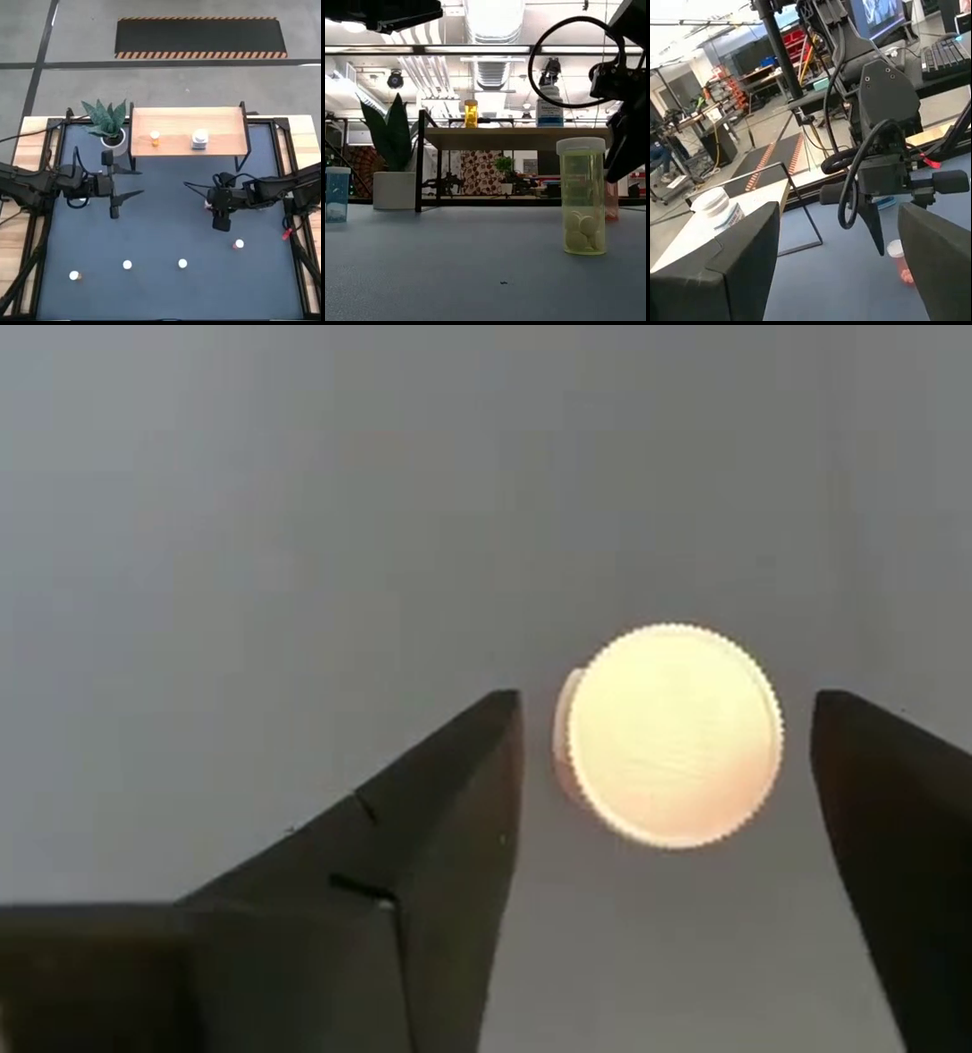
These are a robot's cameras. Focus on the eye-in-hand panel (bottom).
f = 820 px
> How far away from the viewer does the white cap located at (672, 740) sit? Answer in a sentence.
Seen from the camera, the white cap located at (672, 740) lies at a depth of 3.6 inches.
